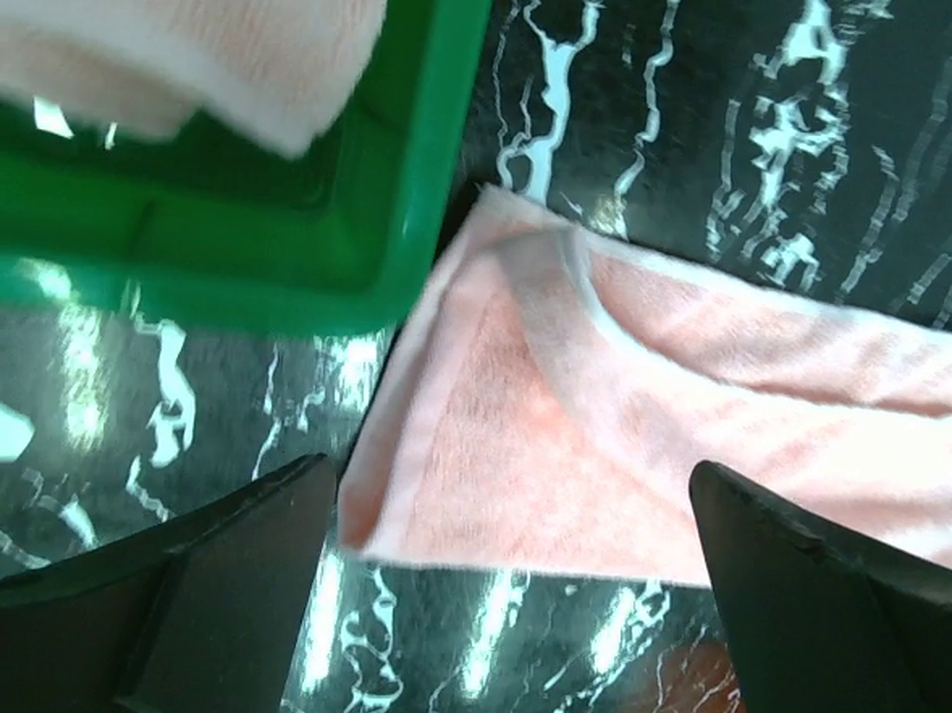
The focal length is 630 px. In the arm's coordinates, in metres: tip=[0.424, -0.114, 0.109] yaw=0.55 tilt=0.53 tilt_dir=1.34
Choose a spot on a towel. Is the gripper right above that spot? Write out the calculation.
Towel: pixel (644, 332)
Going straight down, the gripper lands at: (417, 335)
Offset right in the picture ≈ 0.089 m
Offset up in the picture ≈ -0.009 m
Picture right, in the arm's axes = (cos(yaw), sin(yaw)) = (cos(0.55), sin(0.55)) = (0.853, 0.523)
Picture up, in the arm's axes = (-sin(yaw), cos(yaw)) = (-0.523, 0.853)
Move = offset right · picture right + offset up · picture up = 0.089 · (0.853, 0.523) + (-0.009) · (-0.523, 0.853) = (0.081, 0.039) m
Target = tip + move = (0.424, -0.114) + (0.081, 0.039) = (0.505, -0.075) m
Length of the move = √(0.081² + 0.039²) = 0.090 m
Lined up (within 0.02 m)? 0.090 ≥ 0.02, so no
